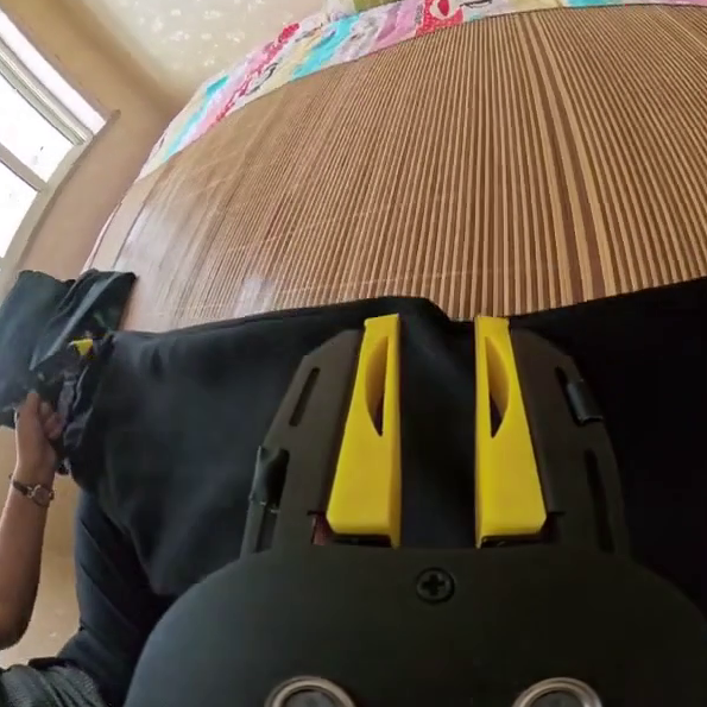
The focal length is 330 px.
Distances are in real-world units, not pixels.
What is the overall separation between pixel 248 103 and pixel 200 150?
184 millimetres

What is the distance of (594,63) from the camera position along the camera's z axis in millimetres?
253

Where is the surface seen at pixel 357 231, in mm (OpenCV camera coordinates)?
(0, -132, 348)

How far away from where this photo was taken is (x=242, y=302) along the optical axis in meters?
0.410

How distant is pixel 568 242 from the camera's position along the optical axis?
0.220m

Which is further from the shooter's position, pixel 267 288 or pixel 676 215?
pixel 267 288

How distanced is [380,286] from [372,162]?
19.4 centimetres

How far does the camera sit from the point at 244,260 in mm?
445

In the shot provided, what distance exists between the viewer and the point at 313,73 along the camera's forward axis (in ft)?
2.111

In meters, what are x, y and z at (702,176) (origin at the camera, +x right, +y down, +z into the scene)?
(0.308, -0.161, 0.157)

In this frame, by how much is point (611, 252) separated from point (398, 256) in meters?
0.192

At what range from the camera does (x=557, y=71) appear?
10.98 inches

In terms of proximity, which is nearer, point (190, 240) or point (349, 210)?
point (349, 210)

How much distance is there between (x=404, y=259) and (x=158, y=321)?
1.450 feet

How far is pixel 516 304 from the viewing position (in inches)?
9.07

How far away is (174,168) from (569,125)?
1.049 meters

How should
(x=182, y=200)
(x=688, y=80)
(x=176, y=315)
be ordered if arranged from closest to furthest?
(x=688, y=80), (x=176, y=315), (x=182, y=200)

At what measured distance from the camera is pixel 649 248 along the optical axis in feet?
0.589

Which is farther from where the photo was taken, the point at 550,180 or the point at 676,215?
the point at 550,180

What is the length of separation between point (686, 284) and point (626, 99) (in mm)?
266

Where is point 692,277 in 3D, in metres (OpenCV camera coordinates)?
(0.249, -0.054, 0.155)

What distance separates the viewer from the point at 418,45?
0.474 metres

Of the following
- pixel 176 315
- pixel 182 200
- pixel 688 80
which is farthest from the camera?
pixel 182 200
